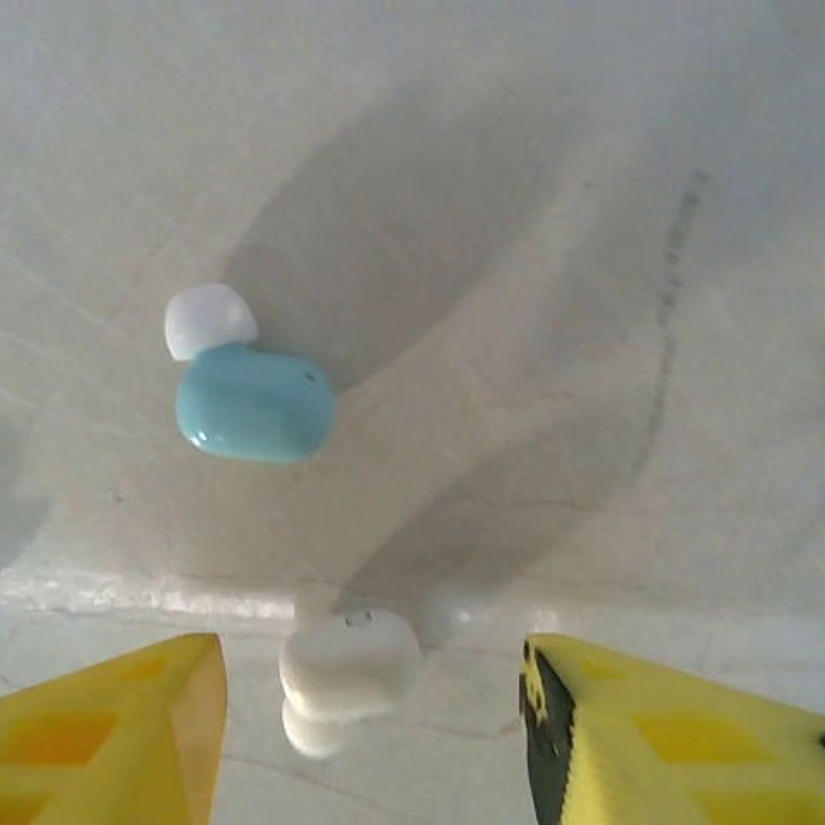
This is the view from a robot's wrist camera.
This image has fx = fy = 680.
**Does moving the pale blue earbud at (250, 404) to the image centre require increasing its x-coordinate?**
yes

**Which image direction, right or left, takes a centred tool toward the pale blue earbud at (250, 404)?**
left

